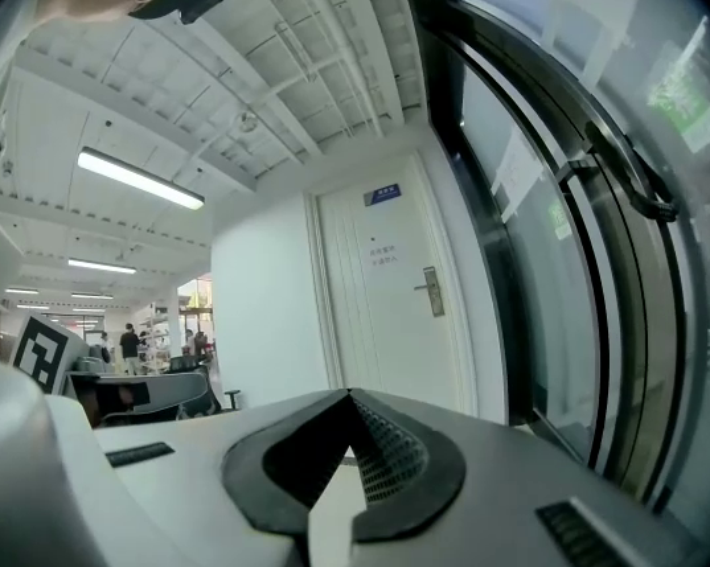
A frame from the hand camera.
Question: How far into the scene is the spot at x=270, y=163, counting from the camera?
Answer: 1.87 m

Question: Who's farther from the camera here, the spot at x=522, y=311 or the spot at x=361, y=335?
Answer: the spot at x=361, y=335

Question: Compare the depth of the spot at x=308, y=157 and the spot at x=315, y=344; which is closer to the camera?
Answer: the spot at x=315, y=344

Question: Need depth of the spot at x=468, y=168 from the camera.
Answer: 1.16 m

